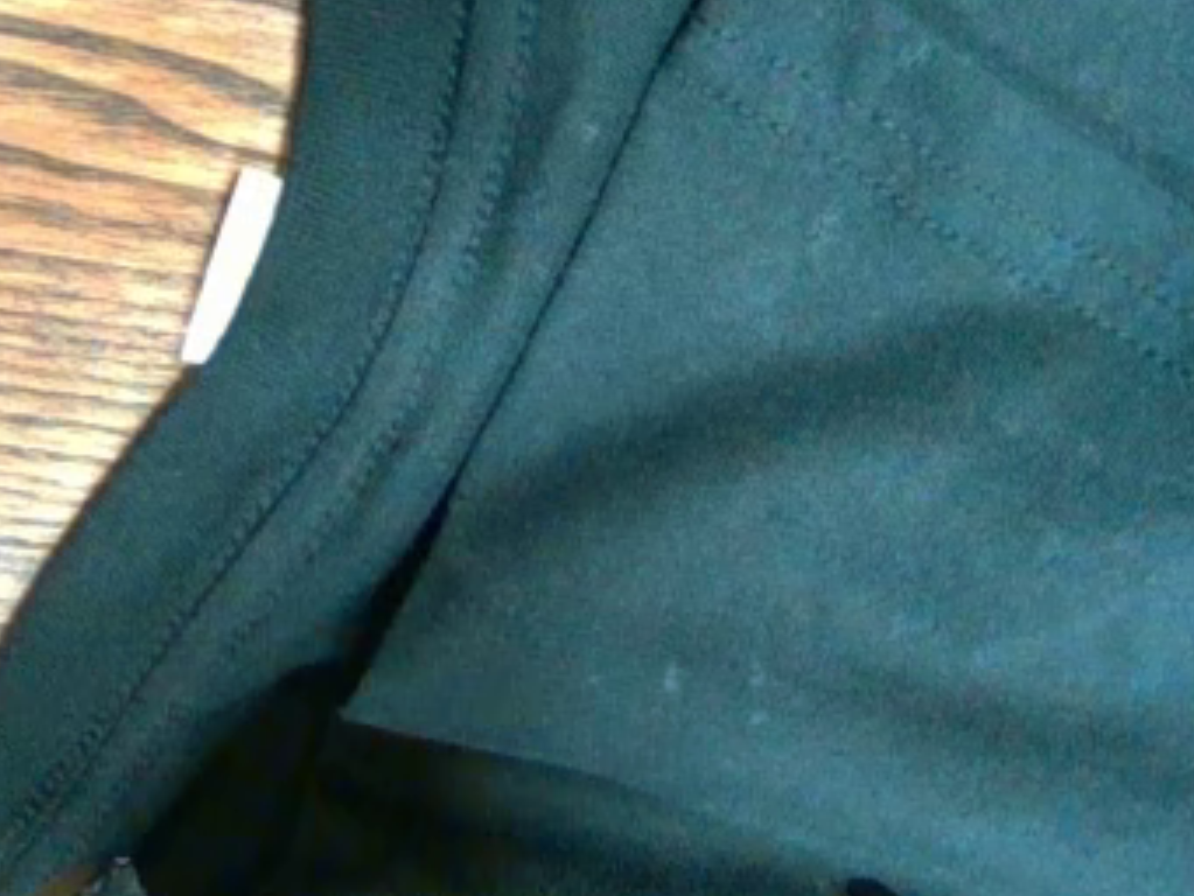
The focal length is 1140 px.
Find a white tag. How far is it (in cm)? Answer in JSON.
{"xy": [246, 218], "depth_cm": 14.5}
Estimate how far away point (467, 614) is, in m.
0.166
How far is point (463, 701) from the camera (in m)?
0.170
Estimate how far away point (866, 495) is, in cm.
16.5
